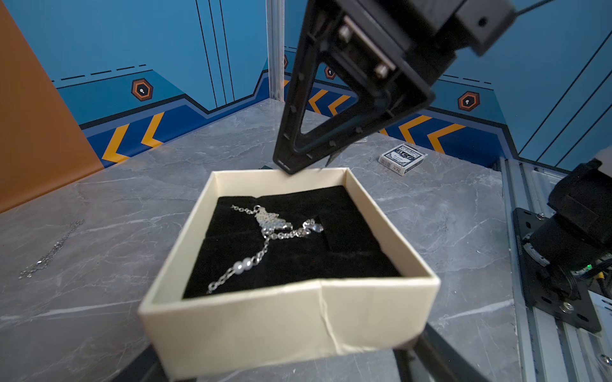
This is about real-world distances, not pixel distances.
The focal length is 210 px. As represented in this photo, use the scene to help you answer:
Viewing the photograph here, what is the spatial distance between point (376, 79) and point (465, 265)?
0.346 metres

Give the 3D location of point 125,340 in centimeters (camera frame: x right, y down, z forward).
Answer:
(-18.9, 15.7, 23.3)

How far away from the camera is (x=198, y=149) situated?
51.8 cm

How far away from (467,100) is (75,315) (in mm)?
825

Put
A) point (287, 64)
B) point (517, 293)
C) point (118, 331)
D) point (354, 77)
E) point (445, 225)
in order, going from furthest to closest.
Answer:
point (287, 64)
point (445, 225)
point (517, 293)
point (118, 331)
point (354, 77)

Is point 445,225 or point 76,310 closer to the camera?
point 76,310

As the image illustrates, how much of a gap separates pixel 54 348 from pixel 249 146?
42.9 centimetres

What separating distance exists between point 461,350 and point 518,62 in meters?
0.568

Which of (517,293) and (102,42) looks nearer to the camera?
(517,293)

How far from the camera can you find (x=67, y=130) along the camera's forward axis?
1.339 ft

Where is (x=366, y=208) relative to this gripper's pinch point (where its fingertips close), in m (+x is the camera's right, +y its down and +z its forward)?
(0.033, -0.041, 0.010)

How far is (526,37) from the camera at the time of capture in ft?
1.463

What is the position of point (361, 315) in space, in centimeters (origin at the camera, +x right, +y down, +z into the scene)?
(1.7, 3.4, 6.0)

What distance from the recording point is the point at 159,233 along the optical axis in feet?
1.107

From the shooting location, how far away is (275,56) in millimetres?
760

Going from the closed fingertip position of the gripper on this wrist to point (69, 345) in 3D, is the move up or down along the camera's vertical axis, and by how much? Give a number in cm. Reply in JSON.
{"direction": "down", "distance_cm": 10.8}

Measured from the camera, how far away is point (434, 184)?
46.1cm

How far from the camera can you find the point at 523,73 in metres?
0.471

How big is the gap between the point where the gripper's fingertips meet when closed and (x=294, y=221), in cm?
3.7

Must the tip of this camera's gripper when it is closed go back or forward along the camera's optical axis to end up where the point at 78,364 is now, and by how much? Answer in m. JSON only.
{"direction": "forward", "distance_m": 0.122}

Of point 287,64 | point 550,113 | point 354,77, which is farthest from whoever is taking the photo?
point 287,64

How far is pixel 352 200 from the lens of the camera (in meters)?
0.122

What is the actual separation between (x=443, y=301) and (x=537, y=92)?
51.3cm

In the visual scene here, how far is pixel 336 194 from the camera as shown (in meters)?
0.129

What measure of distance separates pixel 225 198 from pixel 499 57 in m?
0.667

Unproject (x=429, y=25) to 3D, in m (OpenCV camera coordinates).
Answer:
(0.055, -0.064, 0.090)
